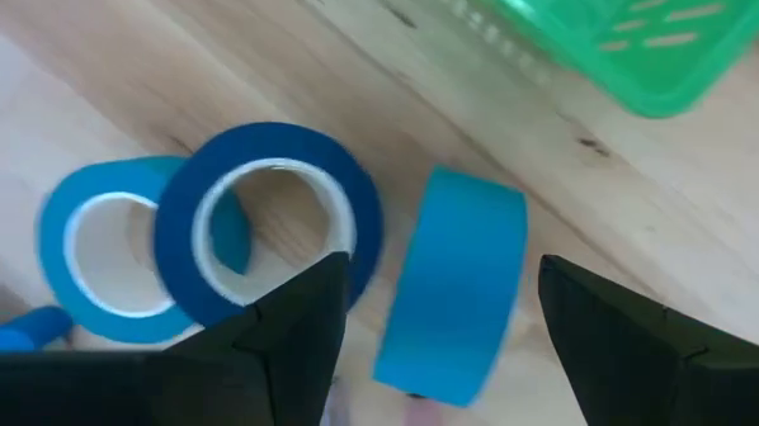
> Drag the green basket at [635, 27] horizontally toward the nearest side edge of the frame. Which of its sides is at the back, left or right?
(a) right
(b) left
(b) left
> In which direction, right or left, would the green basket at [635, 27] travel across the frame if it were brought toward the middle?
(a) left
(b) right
(a) left
